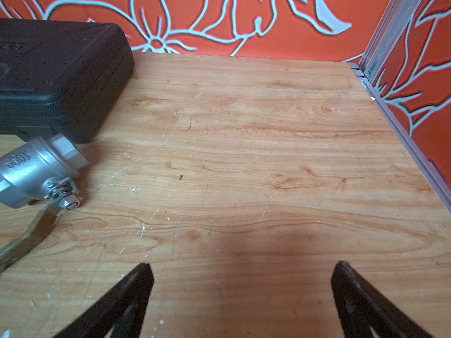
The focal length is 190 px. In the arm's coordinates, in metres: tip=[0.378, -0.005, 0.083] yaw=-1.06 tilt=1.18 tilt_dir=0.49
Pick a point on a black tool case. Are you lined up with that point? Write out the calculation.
Black tool case: at (55, 69)
Spot straight below the gripper: (240, 296)
Error right in the picture: about -0.201 m
Error up in the picture: about 0.179 m
Picture right, in the arm's axes = (cos(yaw), sin(yaw)) = (cos(-1.06), sin(-1.06)) = (0.489, -0.872)
Picture up, in the arm's axes = (-sin(yaw), cos(yaw)) = (0.872, 0.489)
Move = error right * picture right + error up * picture up = -0.201 * (0.489, -0.872) + 0.179 * (0.872, 0.489) = (0.058, 0.263) m
New position = tip + move = (0.378, -0.005) + (0.058, 0.263) = (0.436, 0.258) m
Distance to move = sqrt(0.058^2 + 0.263^2) = 0.269 m
Lined up (within 0.02 m)? 0.269 >= 0.02, so no
